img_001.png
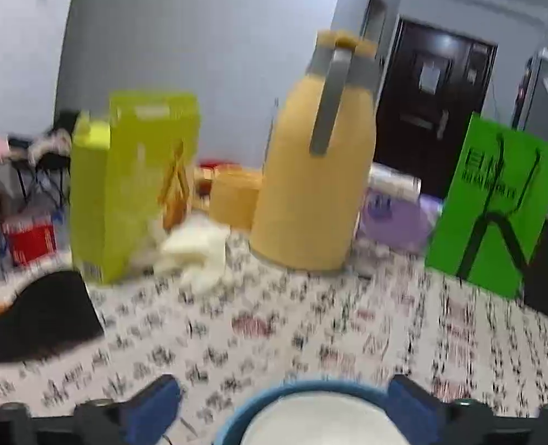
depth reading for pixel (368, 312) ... 0.50 meters.
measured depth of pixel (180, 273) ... 0.48 meters.
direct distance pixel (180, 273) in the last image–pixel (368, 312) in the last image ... 0.24 meters.
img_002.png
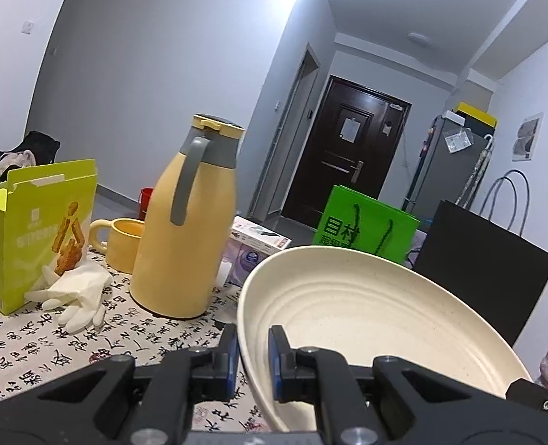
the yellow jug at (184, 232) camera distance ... 0.53 meters.
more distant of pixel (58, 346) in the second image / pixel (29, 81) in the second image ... Pixel (29, 81) in the second image.
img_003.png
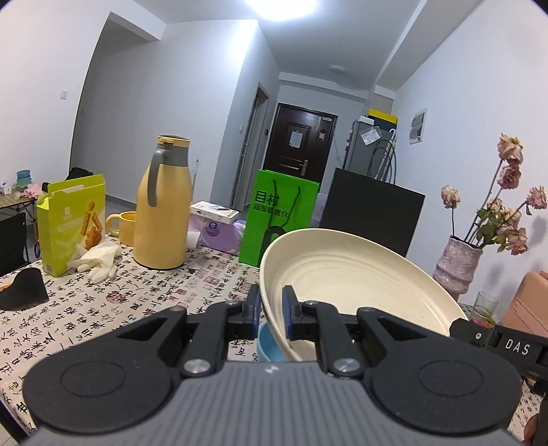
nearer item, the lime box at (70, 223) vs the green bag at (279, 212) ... The lime box.
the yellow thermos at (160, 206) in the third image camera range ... 0.56 meters.
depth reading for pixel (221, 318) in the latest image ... 0.09 meters.
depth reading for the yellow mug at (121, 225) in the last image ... 0.66 meters.
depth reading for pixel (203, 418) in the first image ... 0.29 meters.
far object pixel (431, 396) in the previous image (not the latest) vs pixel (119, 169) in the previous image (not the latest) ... Pixel (119, 169) in the previous image (not the latest).
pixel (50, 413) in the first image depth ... 0.25 meters.
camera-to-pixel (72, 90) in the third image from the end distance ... 3.76 meters.
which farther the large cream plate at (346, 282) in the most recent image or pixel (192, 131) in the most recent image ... Pixel (192, 131) in the most recent image.
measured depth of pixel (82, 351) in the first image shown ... 0.33 meters.
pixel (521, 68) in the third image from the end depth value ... 4.12 meters.
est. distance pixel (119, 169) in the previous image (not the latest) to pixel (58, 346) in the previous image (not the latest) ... 3.26 meters.
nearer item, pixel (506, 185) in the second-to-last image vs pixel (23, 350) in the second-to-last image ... Pixel (23, 350) in the second-to-last image.
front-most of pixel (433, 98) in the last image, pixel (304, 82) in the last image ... Pixel (433, 98) in the last image.
